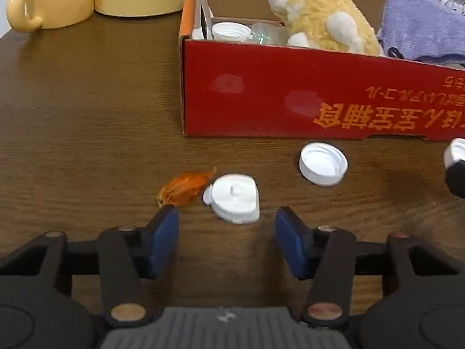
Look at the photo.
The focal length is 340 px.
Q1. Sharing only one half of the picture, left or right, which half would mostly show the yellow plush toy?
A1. right

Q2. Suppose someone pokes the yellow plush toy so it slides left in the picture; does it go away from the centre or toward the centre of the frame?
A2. toward the centre

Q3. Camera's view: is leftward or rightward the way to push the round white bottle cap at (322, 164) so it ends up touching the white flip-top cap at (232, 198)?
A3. leftward

